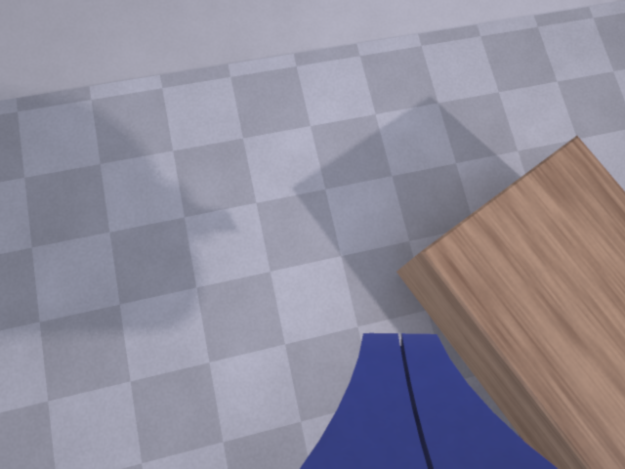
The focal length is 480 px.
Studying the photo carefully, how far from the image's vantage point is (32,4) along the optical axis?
16.0 centimetres

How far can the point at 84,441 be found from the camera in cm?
13.1

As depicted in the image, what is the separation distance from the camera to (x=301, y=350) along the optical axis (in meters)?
0.136

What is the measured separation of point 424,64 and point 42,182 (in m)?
0.122

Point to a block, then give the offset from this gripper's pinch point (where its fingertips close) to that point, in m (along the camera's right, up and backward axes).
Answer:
(593,327), offset (0.047, -0.001, -0.013)

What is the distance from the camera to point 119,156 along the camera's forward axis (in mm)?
148

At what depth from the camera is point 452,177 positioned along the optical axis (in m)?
0.148

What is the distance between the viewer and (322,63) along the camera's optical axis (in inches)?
6.15

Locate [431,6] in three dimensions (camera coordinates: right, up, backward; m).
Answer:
(0.041, 0.078, -0.163)

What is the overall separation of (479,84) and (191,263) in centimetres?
10.7

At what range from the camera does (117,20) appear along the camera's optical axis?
0.523 ft

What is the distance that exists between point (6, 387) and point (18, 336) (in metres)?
0.013

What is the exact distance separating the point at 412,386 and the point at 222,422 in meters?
0.074

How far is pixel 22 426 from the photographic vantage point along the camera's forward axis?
13.2cm

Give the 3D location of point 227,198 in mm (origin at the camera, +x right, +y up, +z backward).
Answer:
(-25, 11, -146)

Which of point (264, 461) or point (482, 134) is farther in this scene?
point (482, 134)
